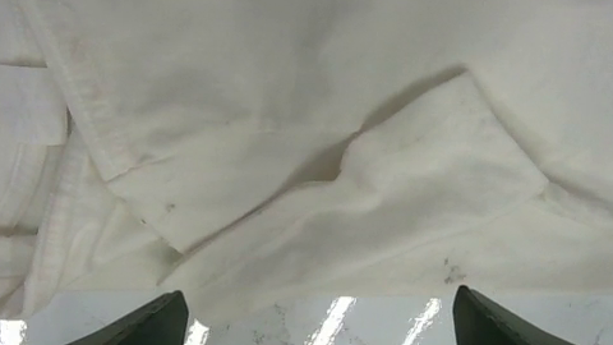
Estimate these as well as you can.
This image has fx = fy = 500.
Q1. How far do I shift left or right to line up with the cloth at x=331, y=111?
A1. right: 0.6cm

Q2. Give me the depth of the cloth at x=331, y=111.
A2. 23.6cm

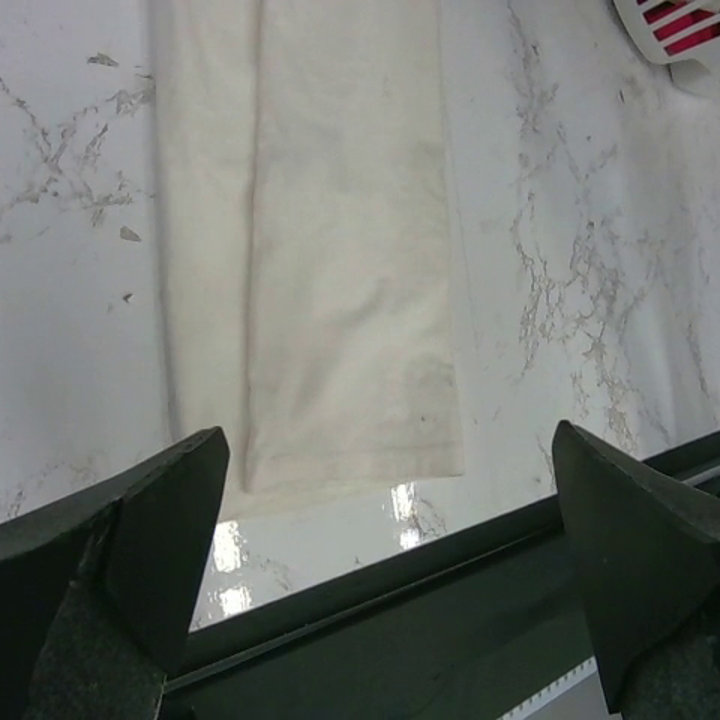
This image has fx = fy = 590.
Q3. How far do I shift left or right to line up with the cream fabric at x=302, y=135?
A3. left: 5.4cm

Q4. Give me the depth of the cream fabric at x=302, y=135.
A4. 36.8cm

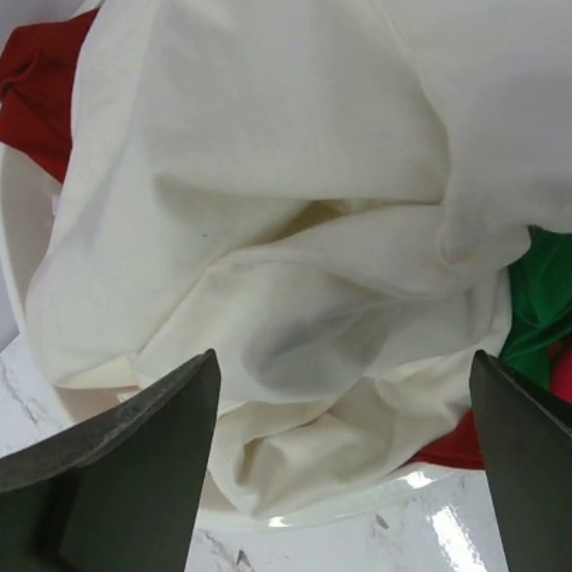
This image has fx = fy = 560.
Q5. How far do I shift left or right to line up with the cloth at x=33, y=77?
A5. left: 19.1cm

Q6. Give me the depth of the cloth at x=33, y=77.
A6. 33.7cm

